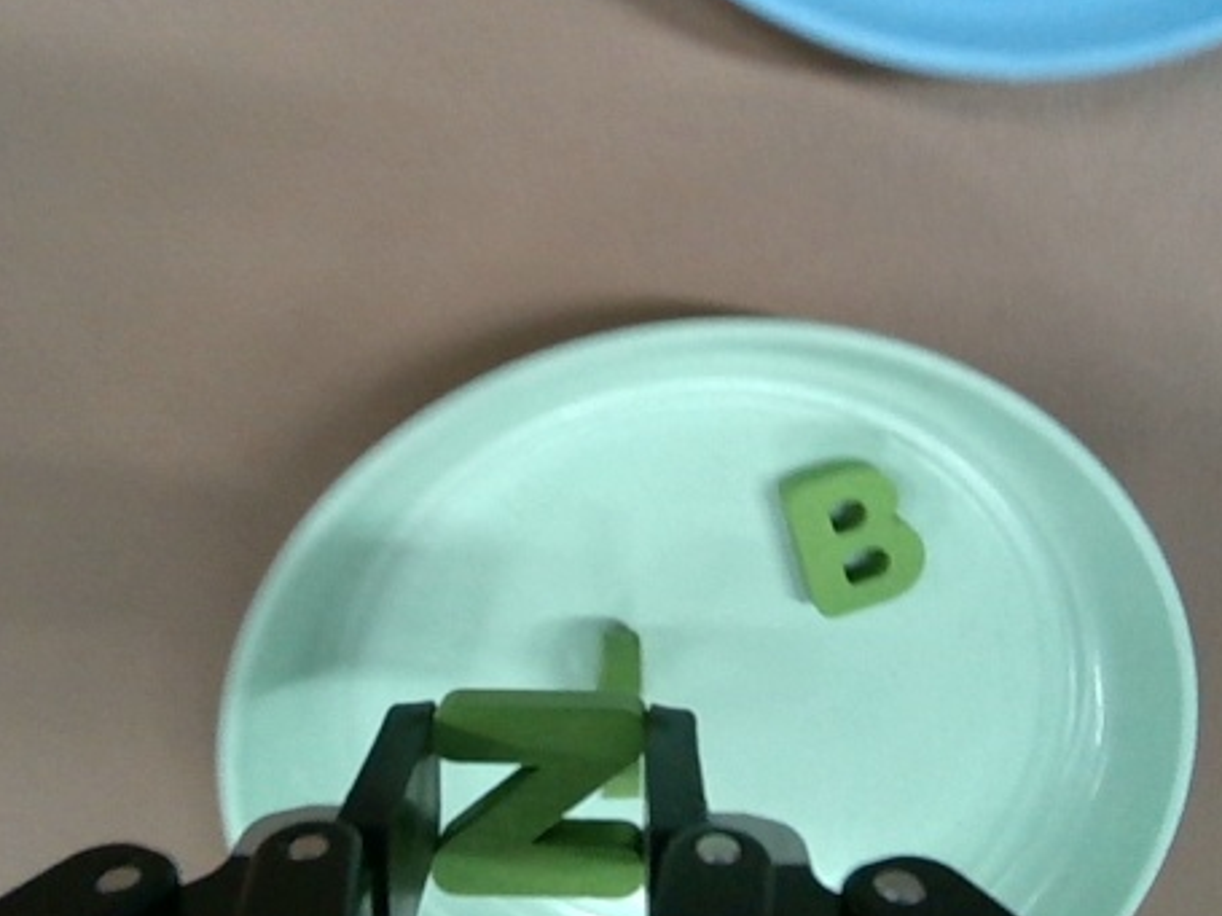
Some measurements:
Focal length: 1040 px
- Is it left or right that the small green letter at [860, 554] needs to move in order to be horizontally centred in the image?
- left
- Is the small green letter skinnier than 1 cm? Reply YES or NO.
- NO
